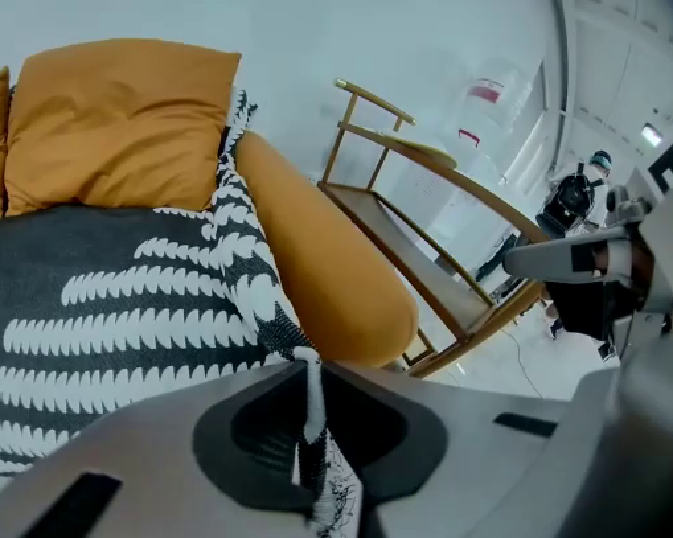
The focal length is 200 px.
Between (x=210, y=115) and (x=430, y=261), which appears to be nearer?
(x=210, y=115)

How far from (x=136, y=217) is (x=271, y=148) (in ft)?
1.023

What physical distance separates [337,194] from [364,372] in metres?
0.633

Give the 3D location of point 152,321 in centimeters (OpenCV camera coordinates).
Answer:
(-20.2, 6.1, 16.5)

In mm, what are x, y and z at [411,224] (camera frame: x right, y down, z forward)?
(281, -165, 719)

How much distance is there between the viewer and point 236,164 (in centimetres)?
38.3

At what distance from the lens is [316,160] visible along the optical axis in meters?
0.706

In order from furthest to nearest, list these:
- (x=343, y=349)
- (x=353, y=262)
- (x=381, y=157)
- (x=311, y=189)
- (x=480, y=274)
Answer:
(x=480, y=274) > (x=381, y=157) > (x=311, y=189) > (x=353, y=262) > (x=343, y=349)

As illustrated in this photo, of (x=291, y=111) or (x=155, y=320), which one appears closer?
(x=155, y=320)

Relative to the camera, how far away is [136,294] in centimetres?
16.9

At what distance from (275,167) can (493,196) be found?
368 mm

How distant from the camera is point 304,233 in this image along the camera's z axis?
21.1cm

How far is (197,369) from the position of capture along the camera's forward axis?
17.8cm

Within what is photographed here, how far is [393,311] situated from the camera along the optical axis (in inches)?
6.27

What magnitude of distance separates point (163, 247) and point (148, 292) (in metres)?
0.087

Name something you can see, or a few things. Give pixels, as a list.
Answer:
- cloth [87, 312]

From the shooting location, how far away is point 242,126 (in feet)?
1.342

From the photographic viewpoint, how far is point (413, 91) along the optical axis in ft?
2.176
